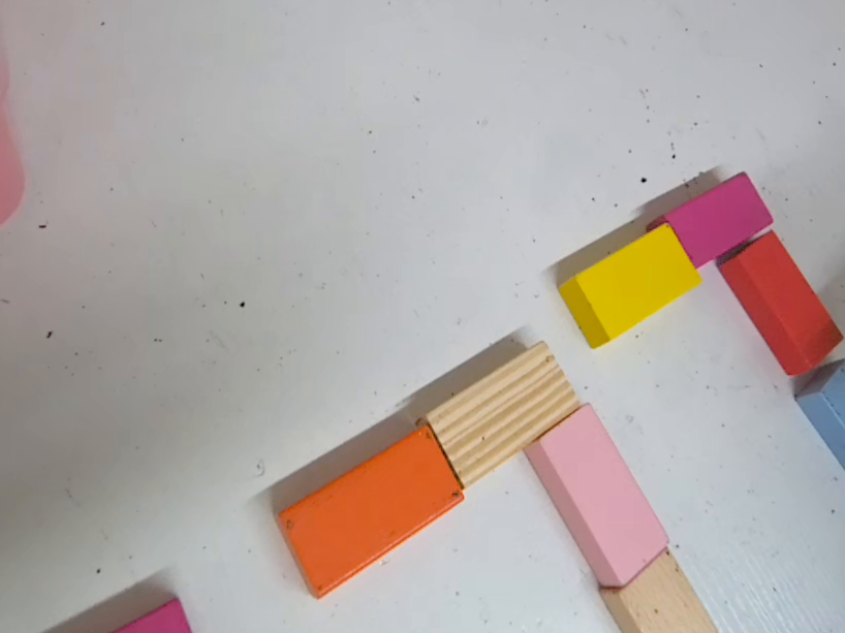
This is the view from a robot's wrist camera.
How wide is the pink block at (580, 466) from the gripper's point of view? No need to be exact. About 3 cm.
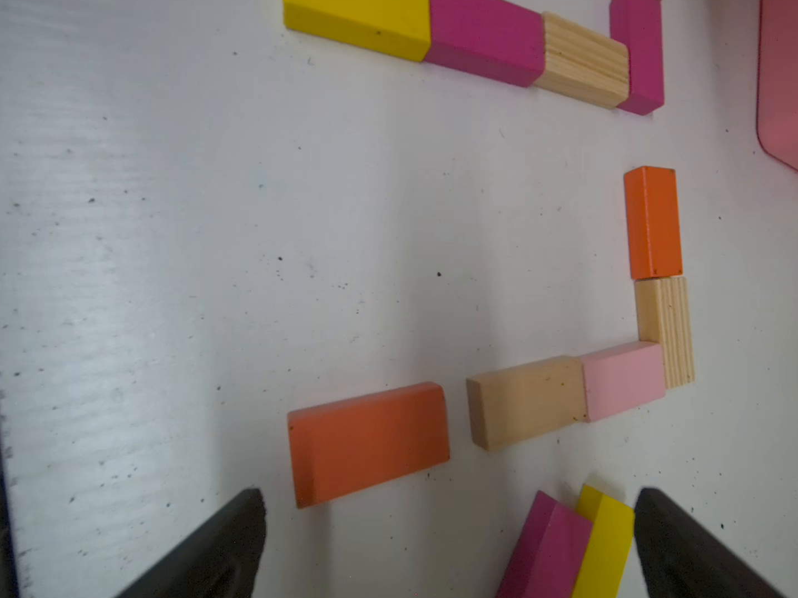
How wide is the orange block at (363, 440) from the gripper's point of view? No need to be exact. About 3 cm.
